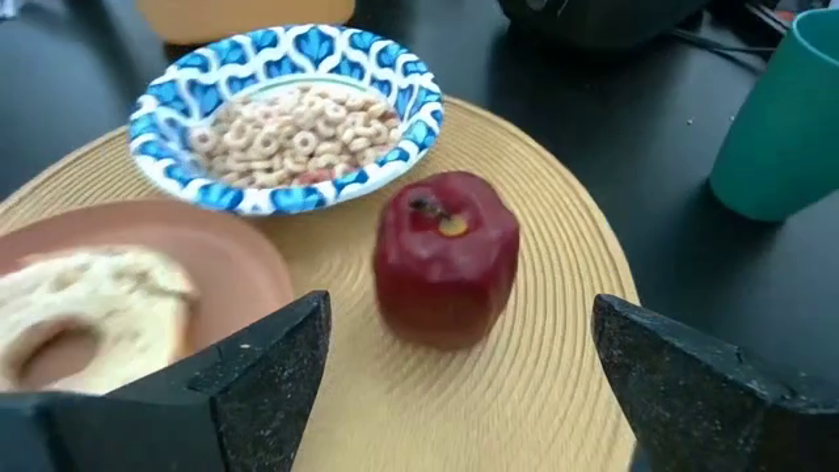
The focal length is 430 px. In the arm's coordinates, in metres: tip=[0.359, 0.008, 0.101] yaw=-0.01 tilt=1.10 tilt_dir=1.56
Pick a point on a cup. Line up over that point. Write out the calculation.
Cup: pixel (776, 168)
Going straight down, the gripper lands at: (450, 434)
Error right in the picture ≈ 0.186 m
Error up in the picture ≈ 0.131 m
Picture right, in the arm's axes = (cos(yaw), sin(yaw)) = (cos(-0.01), sin(-0.01)) = (1.000, -0.010)
Picture up, in the arm's axes = (-sin(yaw), cos(yaw)) = (0.010, 1.000)
Move = error right × picture right + error up × picture up = 0.186 × (1.000, -0.010) + 0.131 × (0.010, 1.000) = (0.187, 0.129) m
New position = tip + move = (0.359, 0.008) + (0.187, 0.129) = (0.546, 0.137) m
Distance to move = √(0.187² + 0.129²) = 0.227 m
Lined up already (within 0.02 m)? 0.227 ≥ 0.02, so no
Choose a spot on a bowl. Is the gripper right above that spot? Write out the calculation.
Bowl: pixel (269, 59)
Going straight down, the gripper lands at: (450, 434)
Error right in the picture ≈ -0.127 m
Error up in the picture ≈ 0.246 m
Picture right, in the arm's axes = (cos(yaw), sin(yaw)) = (cos(-0.01), sin(-0.01)) = (1.000, -0.010)
Picture up, in the arm's axes = (-sin(yaw), cos(yaw)) = (0.010, 1.000)
Move = error right × picture right + error up × picture up = -0.127 × (1.000, -0.010) + 0.246 × (0.010, 1.000) = (-0.125, 0.247) m
New position = tip + move = (0.359, 0.008) + (-0.125, 0.247) = (0.234, 0.255) m
Distance to move = √((-0.125)² + 0.247²) = 0.277 m
Lined up (within 0.02 m)? 0.277 ≥ 0.02, so no
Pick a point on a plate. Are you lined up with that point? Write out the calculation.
Plate: pixel (231, 261)
Going straight down, the gripper lands at: (450, 434)
Error right in the picture ≈ -0.116 m
Error up in the picture ≈ 0.084 m
Picture right, in the arm's axes = (cos(yaw), sin(yaw)) = (cos(-0.01), sin(-0.01)) = (1.000, -0.010)
Picture up, in the arm's axes = (-sin(yaw), cos(yaw)) = (0.010, 1.000)
Move = error right × picture right + error up × picture up = -0.116 × (1.000, -0.010) + 0.084 × (0.010, 1.000) = (-0.115, 0.085) m
New position = tip + move = (0.359, 0.008) + (-0.115, 0.085) = (0.244, 0.093) m
Distance to move = √((-0.115)² + 0.085²) = 0.143 m
Lined up (within 0.02 m)? 0.143 ≥ 0.02, so no
